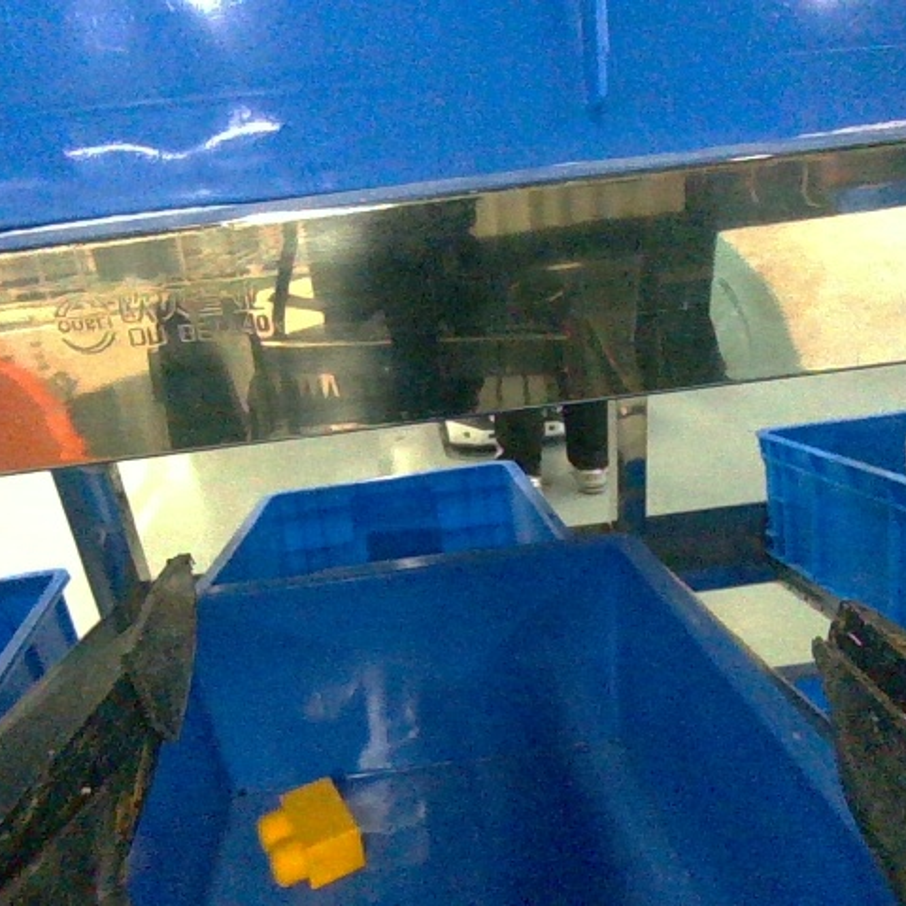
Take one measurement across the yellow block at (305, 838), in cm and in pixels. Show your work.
Physical span ~ 6.2 cm
Endpoints: (267, 854), (353, 820)
Apparent span = sqrt((353 - 267)**2 + (854 - 820)**2) = 92 px
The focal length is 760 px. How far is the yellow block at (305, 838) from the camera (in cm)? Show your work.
Distance = focal length * physical span / apparent span = 760 * 6.2 / 92 = 51.2 cm
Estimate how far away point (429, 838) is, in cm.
53.8
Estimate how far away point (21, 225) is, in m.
0.18
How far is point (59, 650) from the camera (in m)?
0.94
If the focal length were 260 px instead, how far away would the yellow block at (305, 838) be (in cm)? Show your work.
Distance = focal length * physical span / apparent span = 260 * 6.2 / 92 = 17.5 cm
